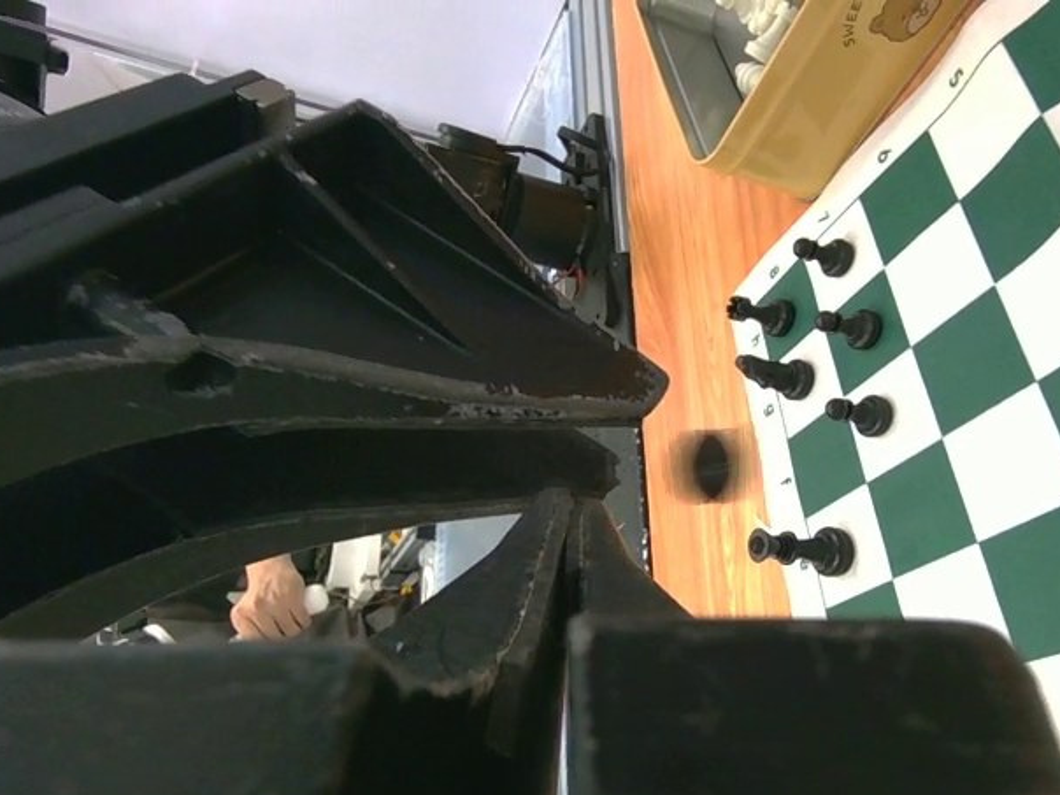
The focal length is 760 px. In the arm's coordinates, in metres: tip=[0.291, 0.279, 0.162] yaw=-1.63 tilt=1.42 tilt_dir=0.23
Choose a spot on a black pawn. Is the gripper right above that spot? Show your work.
Black pawn: at (869, 413)
Where the gripper would land: (1045, 567)
Error right in the picture ≈ -0.050 m
Error up in the picture ≈ 0.063 m
Picture right, in the arm's axes = (cos(yaw), sin(yaw)) = (cos(-1.63), sin(-1.63)) = (-0.059, -0.998)
Picture up, in the arm's axes = (-sin(yaw), cos(yaw)) = (0.998, -0.059)
Move = error right × picture right + error up × picture up = -0.050 × (-0.059, -0.998) + 0.063 × (0.998, -0.059) = (0.066, 0.046) m
Target = tip + move = (0.291, 0.279) + (0.066, 0.046) = (0.357, 0.325) m
Distance to move = √(0.066² + 0.046²) = 0.080 m
Lined up (within 0.02 m)? 0.080 ≥ 0.02, so no
